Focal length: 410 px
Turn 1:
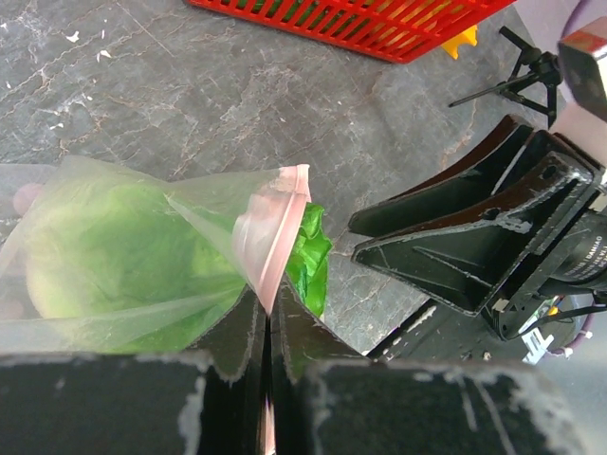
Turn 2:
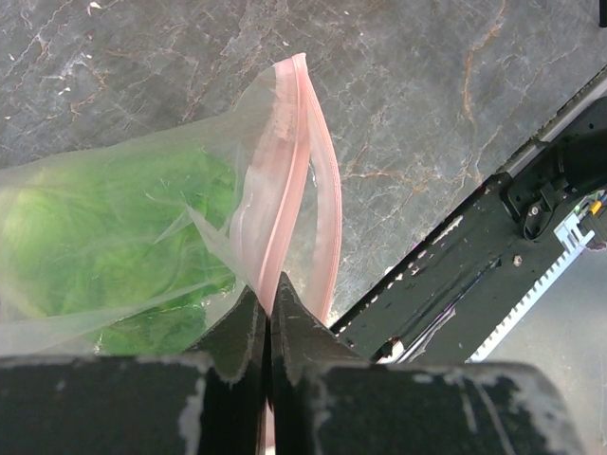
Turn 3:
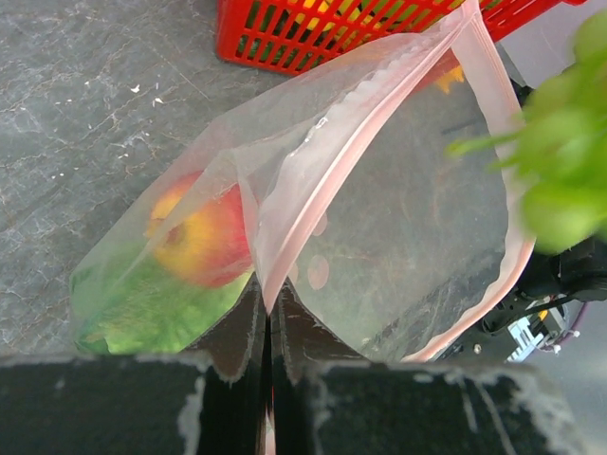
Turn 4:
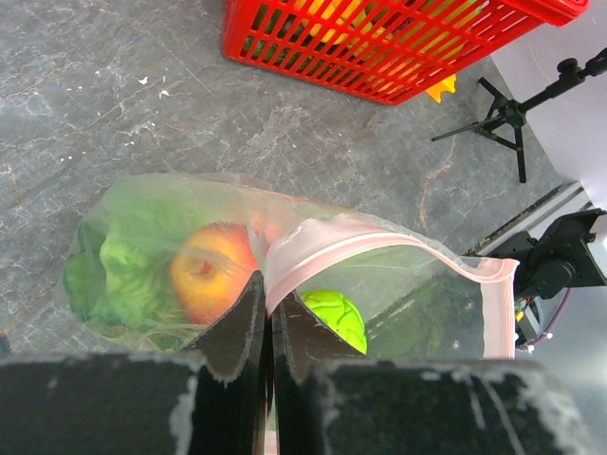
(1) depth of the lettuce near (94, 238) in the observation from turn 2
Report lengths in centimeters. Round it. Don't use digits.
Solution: Thirty centimetres
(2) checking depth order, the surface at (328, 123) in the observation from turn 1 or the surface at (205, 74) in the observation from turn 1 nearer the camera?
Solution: The surface at (205, 74) in the observation from turn 1
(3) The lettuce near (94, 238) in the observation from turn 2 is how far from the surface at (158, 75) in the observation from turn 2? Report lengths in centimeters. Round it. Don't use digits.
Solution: Fourteen centimetres
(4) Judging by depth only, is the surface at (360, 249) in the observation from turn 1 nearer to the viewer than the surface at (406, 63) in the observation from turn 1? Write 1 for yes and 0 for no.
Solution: 1
